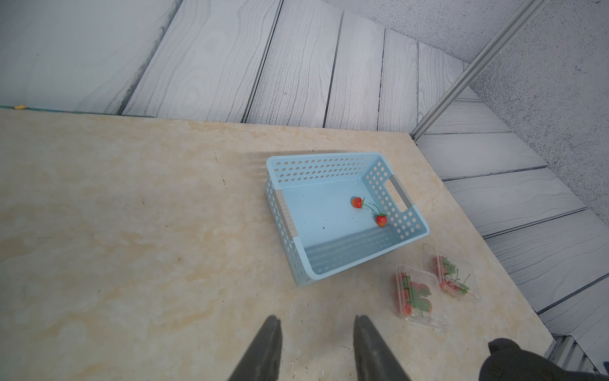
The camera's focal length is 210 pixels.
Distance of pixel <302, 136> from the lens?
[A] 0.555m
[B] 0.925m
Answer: A
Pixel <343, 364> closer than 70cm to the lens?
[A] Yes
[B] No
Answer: A
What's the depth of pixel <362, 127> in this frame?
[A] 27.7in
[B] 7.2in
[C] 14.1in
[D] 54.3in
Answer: A
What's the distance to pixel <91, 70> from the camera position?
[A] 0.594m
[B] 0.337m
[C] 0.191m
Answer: B
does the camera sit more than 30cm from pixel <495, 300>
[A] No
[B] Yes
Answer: B
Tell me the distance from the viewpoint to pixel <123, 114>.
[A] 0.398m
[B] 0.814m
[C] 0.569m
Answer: A
